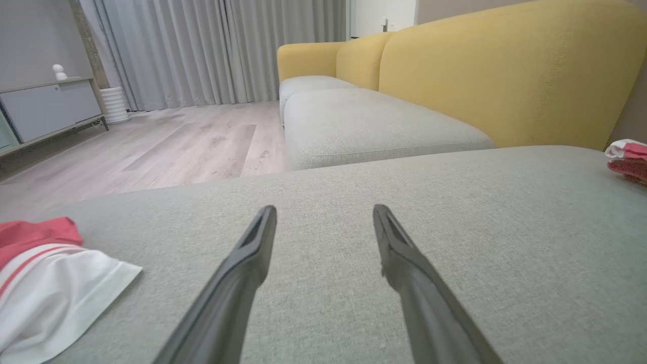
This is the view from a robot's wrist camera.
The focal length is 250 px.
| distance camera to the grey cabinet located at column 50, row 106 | 1.68 m. |
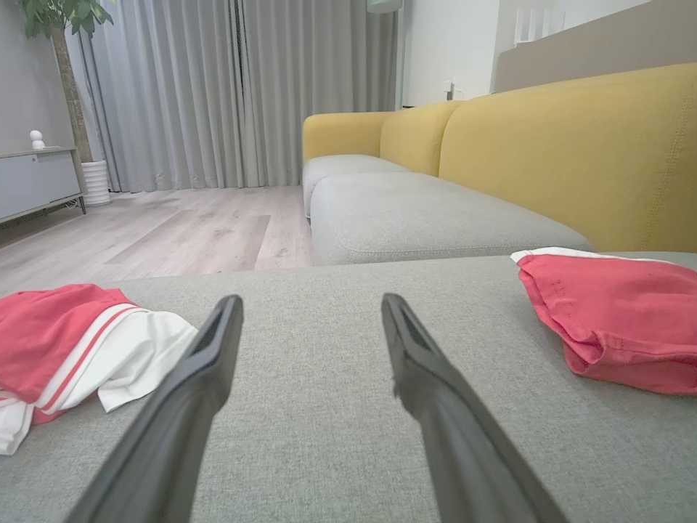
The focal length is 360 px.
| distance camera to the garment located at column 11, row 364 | 0.20 m. |
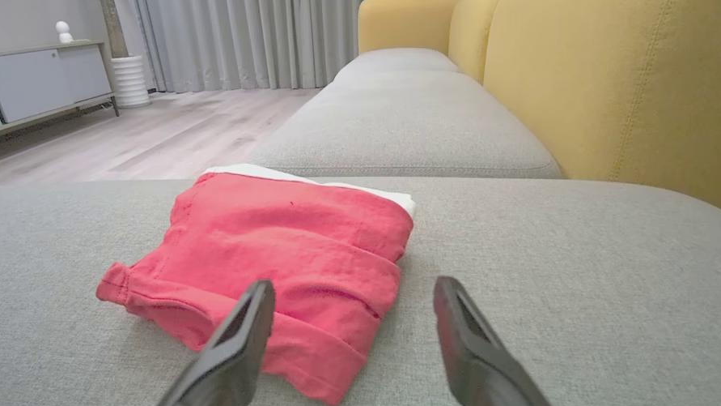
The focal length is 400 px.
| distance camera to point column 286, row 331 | 0.19 m. |
